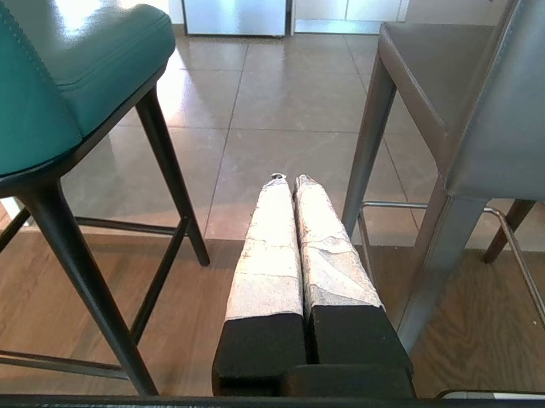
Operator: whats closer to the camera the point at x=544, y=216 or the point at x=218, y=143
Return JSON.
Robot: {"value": "point at x=544, y=216"}
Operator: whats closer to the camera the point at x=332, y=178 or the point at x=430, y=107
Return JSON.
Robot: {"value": "point at x=430, y=107"}
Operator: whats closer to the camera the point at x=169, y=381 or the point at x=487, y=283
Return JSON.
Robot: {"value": "point at x=169, y=381"}
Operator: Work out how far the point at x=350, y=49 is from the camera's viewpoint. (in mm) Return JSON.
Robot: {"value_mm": 2087}
